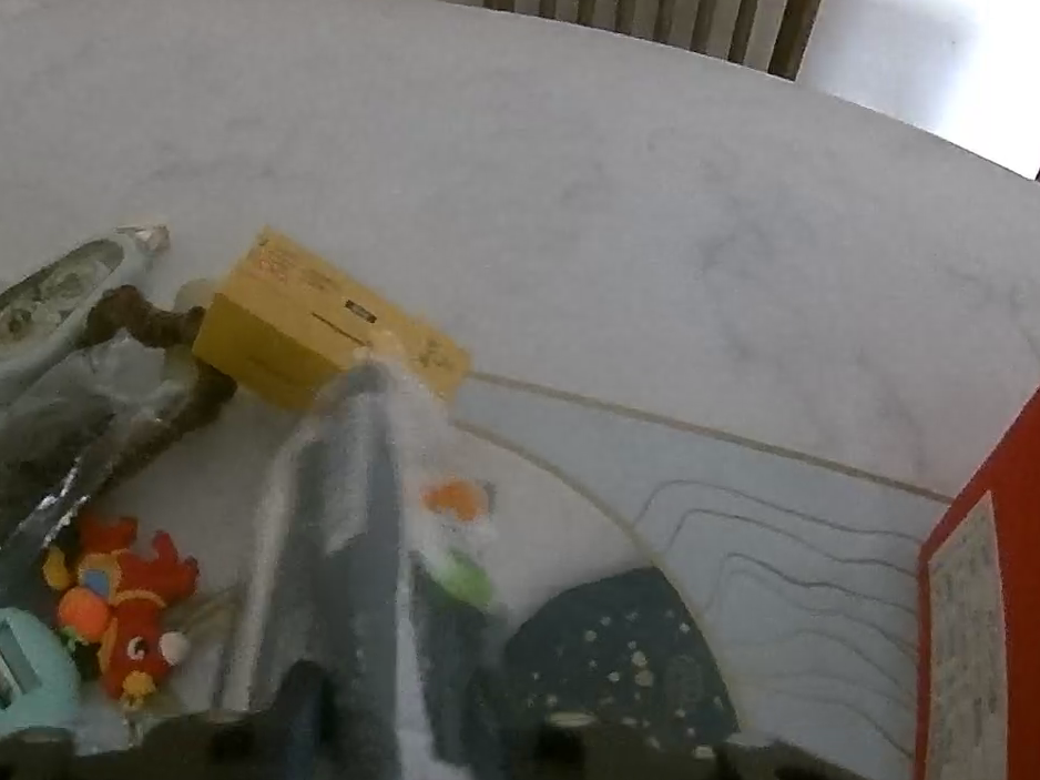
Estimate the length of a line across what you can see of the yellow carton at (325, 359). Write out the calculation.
True size: about 4.0 cm
Edges: (294, 411), (369, 287)
Apparent size = sqrt((369 - 294)^2 + (411 - 287)^2) = 145 px
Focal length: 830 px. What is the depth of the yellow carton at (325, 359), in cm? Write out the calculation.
Depth = focal length * true size / apparent size = 830 * 4.0 / 145 = 22.9 cm
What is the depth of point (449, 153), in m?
0.343
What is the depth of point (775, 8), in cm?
85.5
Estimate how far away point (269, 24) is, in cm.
42.9
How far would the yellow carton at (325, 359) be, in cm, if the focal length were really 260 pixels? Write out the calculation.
Depth = focal length * true size / apparent size = 260 * 4.0 / 145 = 7.2 cm
